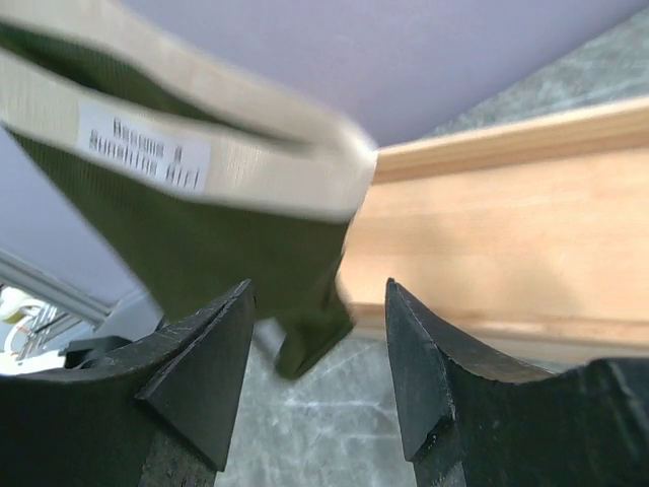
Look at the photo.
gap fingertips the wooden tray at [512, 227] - 0.314 m
